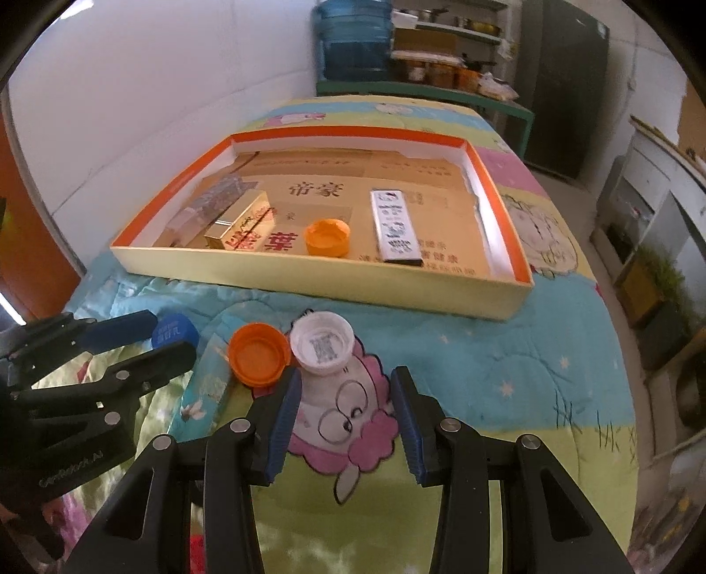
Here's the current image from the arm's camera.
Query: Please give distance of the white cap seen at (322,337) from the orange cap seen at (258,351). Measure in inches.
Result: 1.3 inches
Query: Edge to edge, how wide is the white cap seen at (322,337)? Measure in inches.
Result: 1.2 inches
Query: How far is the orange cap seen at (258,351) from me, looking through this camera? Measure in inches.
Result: 4.9 inches
